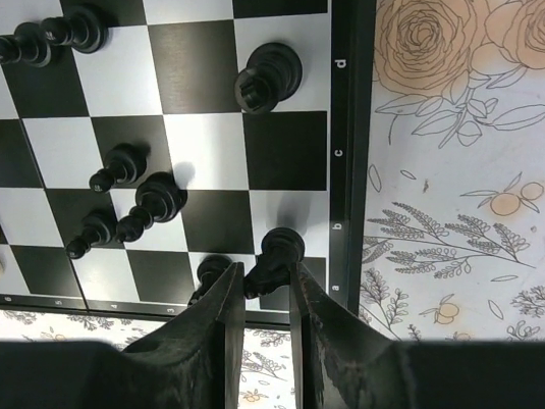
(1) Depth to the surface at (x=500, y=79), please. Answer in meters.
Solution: 0.148 meters
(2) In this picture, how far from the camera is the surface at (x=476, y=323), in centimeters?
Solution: 19.7 centimeters
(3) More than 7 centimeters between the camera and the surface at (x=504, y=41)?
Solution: yes
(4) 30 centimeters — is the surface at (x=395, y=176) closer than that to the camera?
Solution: yes
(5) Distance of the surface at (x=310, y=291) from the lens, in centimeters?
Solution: 11.3 centimeters
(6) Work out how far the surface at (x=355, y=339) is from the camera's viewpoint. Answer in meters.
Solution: 0.078 meters
